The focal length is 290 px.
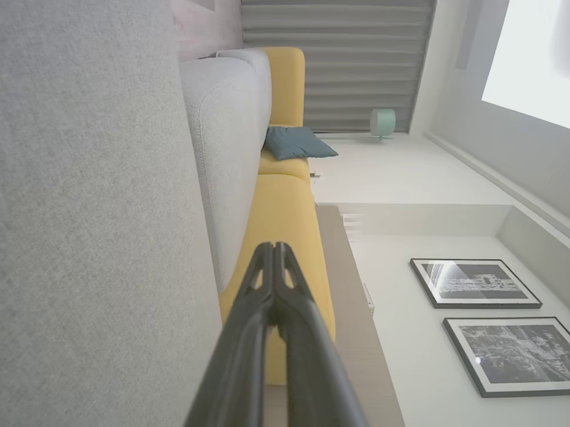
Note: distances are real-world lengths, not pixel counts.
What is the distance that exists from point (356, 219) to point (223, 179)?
5.406ft

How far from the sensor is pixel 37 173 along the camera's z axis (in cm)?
14.4

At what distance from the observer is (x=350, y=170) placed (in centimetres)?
269.4

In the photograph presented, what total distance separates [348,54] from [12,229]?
3.859 meters

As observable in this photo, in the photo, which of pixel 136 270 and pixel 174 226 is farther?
pixel 174 226

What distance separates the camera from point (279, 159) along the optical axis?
6.324 feet

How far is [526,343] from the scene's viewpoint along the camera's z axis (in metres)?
1.359

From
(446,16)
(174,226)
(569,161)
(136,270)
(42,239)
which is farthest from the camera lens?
(446,16)

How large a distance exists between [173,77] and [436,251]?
7.087 feet

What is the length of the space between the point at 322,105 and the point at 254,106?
2657mm

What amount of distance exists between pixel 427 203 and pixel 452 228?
30.6 cm

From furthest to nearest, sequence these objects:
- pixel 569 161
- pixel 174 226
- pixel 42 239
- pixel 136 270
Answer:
1. pixel 569 161
2. pixel 174 226
3. pixel 136 270
4. pixel 42 239

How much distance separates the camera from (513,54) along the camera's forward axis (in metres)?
2.474

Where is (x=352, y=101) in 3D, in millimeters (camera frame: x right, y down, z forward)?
(836, -1381, 3674)

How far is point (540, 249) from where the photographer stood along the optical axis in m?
1.791

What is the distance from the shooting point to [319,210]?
2047 mm

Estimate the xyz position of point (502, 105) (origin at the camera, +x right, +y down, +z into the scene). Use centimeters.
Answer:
(189.0, -93.8, 257.8)

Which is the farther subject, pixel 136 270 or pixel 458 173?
pixel 458 173

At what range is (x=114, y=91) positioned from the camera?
0.698ft

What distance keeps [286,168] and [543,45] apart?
2178 millimetres

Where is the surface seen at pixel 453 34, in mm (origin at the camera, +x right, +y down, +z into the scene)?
(1839, -1959, 3238)

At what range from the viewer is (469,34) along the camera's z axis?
3.079 meters

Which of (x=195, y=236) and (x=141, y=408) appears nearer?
(x=141, y=408)
